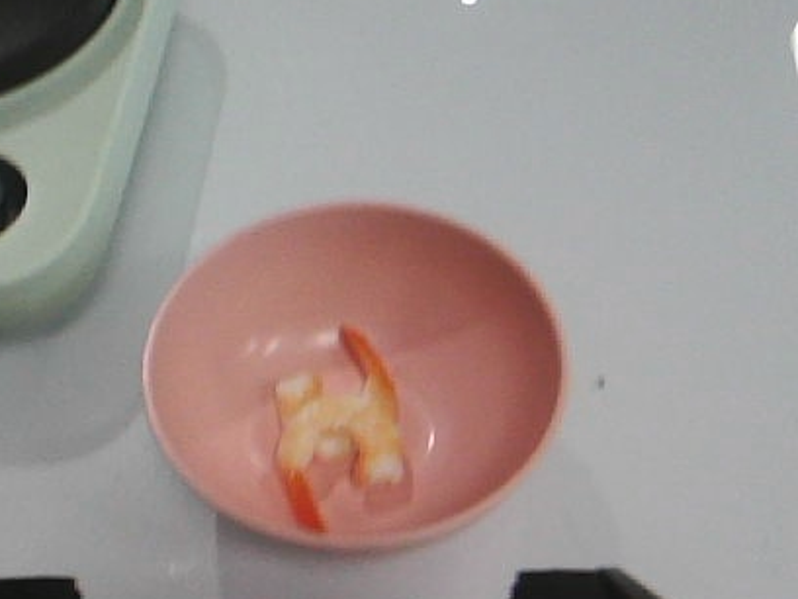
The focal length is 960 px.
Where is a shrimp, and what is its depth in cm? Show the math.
Position in the image: (323, 425)
Edges: (283, 433), (397, 420)
Apparent size = √((397 - 283)² + (433 - 420)²) = 115 px
Real size ≈ 4.1 cm
Distance = focal length × real size / apparent size = 960 × 4.1 / 115 = 34.2 cm
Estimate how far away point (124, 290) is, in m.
0.404
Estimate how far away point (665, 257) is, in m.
0.390
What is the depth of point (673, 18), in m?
0.466
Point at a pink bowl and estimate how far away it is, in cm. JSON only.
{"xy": [452, 314], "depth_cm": 35.2}
